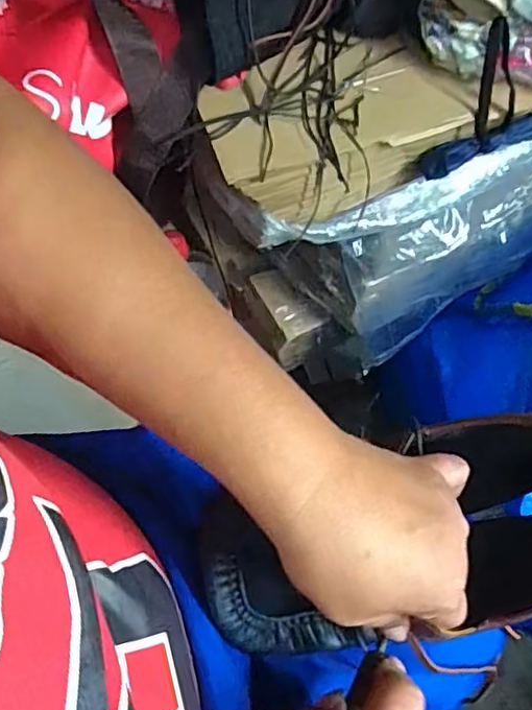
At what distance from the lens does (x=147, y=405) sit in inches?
9.86

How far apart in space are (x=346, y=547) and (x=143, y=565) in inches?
4.16

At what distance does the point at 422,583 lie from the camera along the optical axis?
256 millimetres

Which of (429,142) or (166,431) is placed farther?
(429,142)

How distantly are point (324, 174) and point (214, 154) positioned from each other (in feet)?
0.258

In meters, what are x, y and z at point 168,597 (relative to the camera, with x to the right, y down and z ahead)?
(-0.046, 0.116, 0.296)

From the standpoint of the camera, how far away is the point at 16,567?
0.174 meters

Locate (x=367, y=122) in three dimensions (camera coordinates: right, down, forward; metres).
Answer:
(0.072, -0.163, 0.455)

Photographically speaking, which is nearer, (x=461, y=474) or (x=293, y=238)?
(x=461, y=474)

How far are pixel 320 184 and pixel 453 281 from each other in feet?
0.790

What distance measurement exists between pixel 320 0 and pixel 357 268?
22.1cm

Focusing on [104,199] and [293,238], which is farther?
[293,238]

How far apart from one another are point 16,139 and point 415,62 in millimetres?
340

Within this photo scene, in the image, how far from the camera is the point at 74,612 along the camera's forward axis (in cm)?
18.5

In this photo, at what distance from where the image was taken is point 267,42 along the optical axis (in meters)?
0.436

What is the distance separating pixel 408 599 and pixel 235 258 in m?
0.490

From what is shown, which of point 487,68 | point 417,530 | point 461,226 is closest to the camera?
point 417,530

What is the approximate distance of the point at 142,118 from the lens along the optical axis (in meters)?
0.453

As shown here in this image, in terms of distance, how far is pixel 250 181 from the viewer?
0.441 m

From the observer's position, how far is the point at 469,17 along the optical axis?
438mm

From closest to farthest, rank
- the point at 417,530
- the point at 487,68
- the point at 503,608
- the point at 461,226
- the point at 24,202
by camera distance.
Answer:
the point at 24,202 < the point at 417,530 < the point at 503,608 < the point at 487,68 < the point at 461,226

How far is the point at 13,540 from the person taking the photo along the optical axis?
0.580 feet

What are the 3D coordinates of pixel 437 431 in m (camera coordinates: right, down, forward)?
(0.091, 0.041, 0.331)
